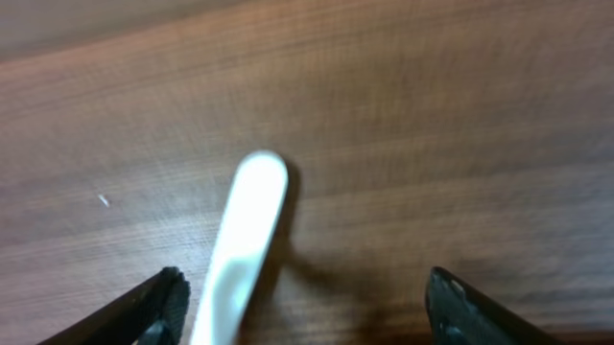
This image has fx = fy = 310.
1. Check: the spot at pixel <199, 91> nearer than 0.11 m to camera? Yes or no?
no
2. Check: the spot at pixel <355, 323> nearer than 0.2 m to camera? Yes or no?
yes
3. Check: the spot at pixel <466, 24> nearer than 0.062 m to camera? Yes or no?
no
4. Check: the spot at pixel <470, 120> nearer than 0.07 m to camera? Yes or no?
no
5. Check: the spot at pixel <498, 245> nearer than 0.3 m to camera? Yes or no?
yes
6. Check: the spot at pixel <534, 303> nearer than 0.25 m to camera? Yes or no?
yes
